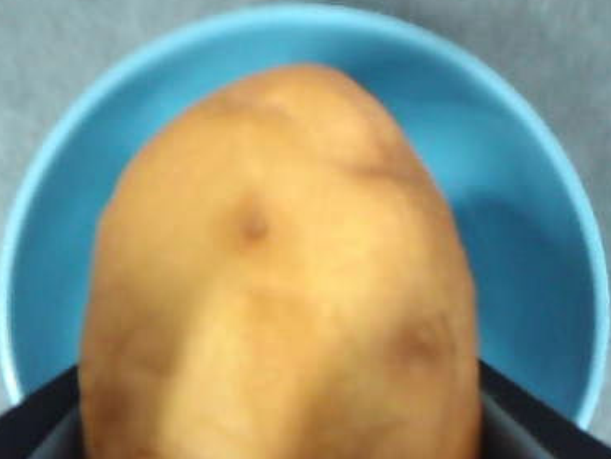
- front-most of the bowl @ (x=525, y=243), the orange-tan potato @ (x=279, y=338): The orange-tan potato.
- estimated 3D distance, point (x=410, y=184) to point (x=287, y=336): 1 inch.
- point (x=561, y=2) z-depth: 8 inches.
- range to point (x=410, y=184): 4 inches.
